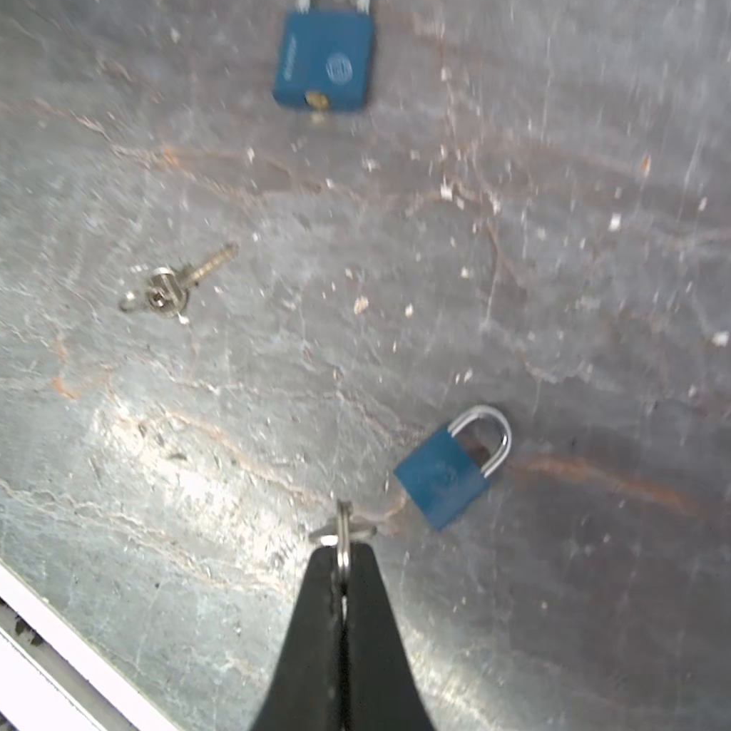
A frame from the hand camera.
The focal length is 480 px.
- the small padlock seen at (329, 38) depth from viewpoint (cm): 19
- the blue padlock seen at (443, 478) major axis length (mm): 43
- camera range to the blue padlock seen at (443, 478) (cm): 17
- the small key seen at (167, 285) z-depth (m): 0.20
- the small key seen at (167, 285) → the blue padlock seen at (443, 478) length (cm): 13
